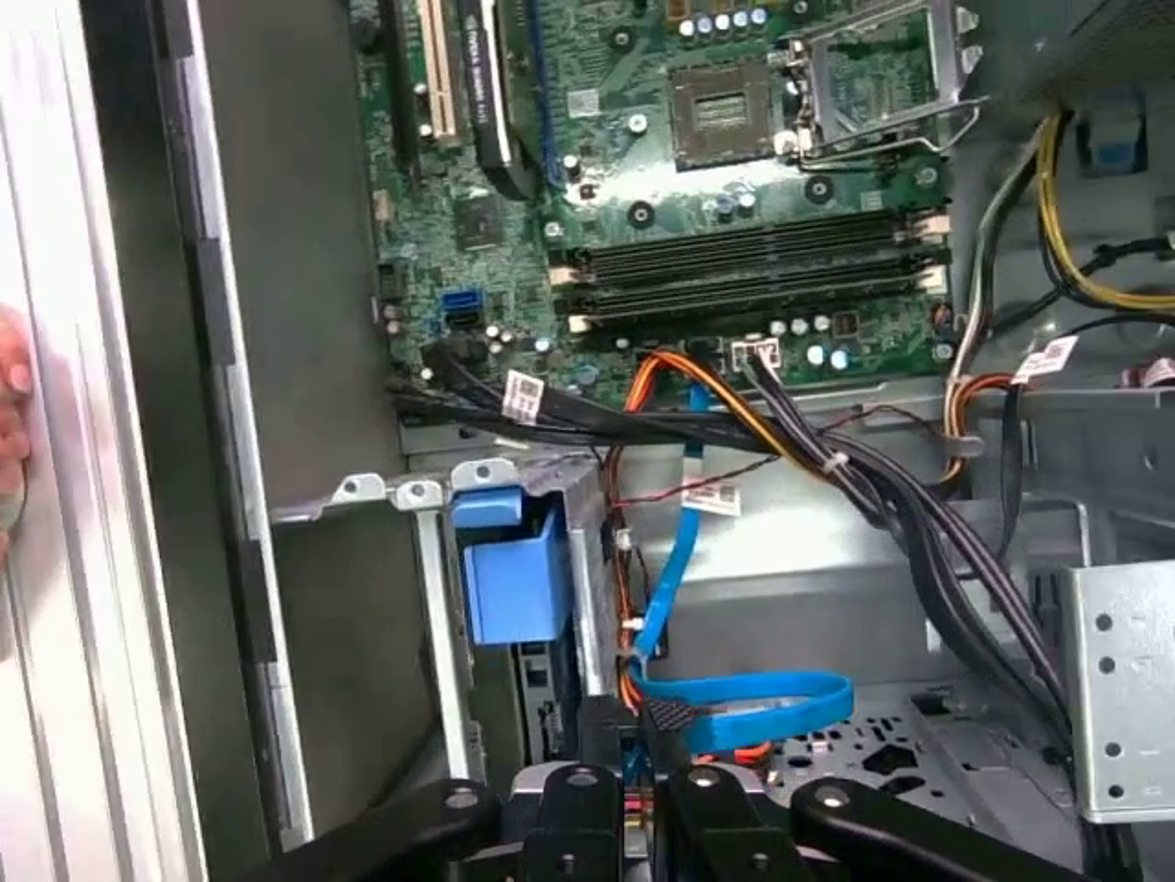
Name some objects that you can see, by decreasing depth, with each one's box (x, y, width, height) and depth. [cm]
- black memory slot: [378, 0, 42, 182], 32.0 cm
- green motherboard: [352, 0, 601, 404], 31.8 cm
- metal CPU socket: [670, 61, 103, 110], 30.7 cm
- black memory slot: [580, 211, 331, 76], 30.6 cm
- black memory slot: [567, 255, 367, 74], 30.4 cm
- yellow cable: [1037, 116, 138, 195], 27.2 cm
- blue plastic latch: [463, 503, 110, 142], 18.7 cm
- blue plastic latch: [450, 487, 73, 42], 18.2 cm
- blue flat cable: [632, 386, 222, 367], 17.1 cm

